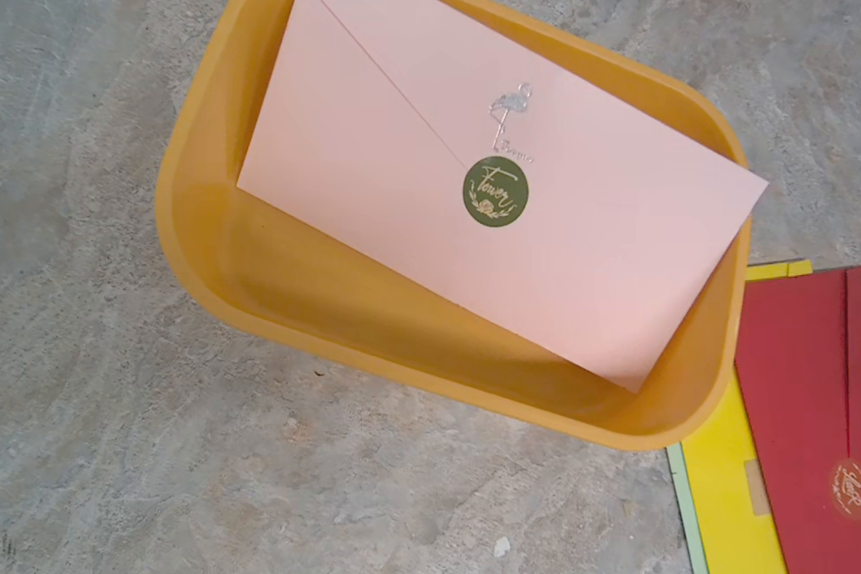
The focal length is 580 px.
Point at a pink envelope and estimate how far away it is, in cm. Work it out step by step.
Position in the image: (433, 144)
Edges: (277, 61), (701, 288)
Apparent size = √((701 - 277)² + (288 - 61)²) = 481 px
True size ≈ 21.6 cm
Distance from the camera = focal length · true size / apparent size = 580 · 21.6 / 481 = 26.0 cm
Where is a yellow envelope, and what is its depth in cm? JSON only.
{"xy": [728, 491], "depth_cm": 30.3}
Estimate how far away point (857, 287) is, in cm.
34.4
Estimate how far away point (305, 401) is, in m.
0.268
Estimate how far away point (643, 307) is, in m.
0.277
